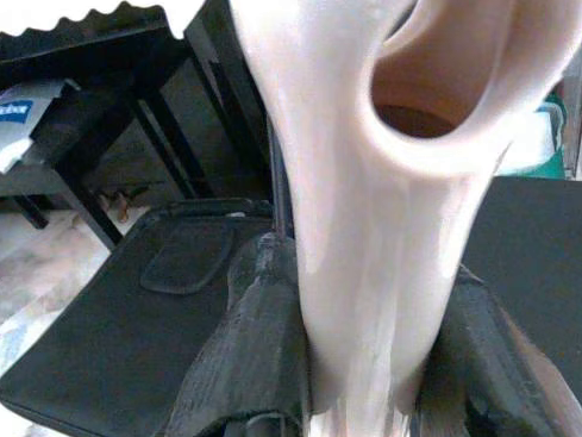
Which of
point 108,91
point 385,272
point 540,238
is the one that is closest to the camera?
point 385,272

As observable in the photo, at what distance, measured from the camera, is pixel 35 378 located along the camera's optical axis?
819 mm

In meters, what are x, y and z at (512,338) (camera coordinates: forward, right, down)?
(0.061, 0.029, 0.016)

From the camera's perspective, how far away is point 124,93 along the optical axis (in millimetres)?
1071

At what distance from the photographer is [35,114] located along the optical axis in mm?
960

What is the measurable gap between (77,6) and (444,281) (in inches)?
31.17

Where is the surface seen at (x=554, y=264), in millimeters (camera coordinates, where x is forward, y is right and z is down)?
(482, 271, 48)

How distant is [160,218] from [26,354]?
35.8 cm

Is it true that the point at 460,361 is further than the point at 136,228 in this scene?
No

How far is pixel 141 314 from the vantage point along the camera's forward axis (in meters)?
0.860

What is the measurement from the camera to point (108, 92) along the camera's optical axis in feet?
3.419

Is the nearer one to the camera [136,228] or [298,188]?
[298,188]

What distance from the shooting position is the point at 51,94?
0.993 m

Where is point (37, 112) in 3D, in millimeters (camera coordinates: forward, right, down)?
(964, -486, -202)

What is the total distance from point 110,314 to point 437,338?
2.943 ft

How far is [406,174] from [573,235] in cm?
53.6

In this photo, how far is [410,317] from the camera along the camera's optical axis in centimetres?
6.3

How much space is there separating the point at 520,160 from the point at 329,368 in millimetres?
865

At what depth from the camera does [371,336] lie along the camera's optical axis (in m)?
0.064

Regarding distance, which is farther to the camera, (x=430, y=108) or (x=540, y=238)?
(x=540, y=238)

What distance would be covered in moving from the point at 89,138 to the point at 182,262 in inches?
12.55

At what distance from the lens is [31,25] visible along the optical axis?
76.4 cm

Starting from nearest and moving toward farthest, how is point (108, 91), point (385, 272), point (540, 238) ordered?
point (385, 272) < point (540, 238) < point (108, 91)
